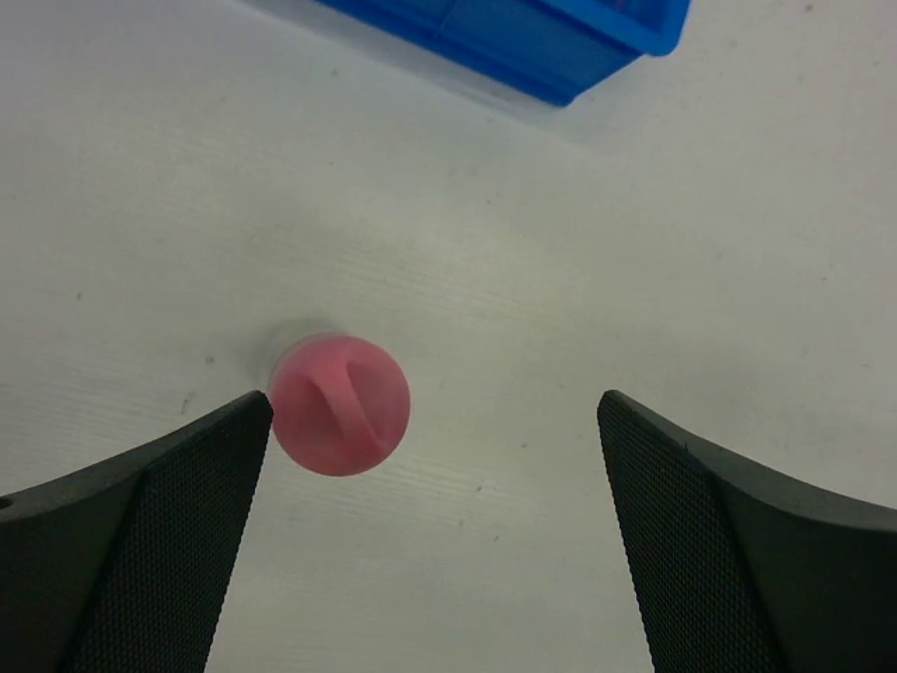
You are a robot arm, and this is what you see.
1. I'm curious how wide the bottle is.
4.1 centimeters.
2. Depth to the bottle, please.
15.2 centimeters.
